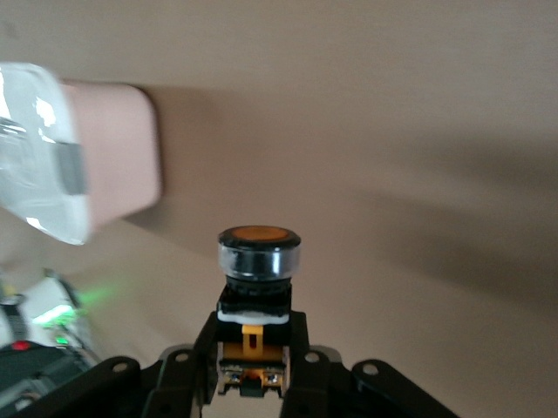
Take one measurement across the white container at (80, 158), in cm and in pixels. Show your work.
Physical size ~ 21.2 cm
Opposite edges: (80, 82), (80, 243)
Size in pixels = 243 - 82 = 161 px
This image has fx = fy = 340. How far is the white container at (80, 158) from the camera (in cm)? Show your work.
Depth = focal length * physical size / size in pixels = 340 * 21.2 / 161 = 44.8 cm
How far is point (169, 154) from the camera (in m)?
0.529
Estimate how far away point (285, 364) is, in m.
0.132
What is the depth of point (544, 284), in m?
0.284
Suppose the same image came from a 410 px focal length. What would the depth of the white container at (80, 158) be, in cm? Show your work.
Depth = focal length * physical size / size in pixels = 410 * 21.2 / 161 = 54.0 cm
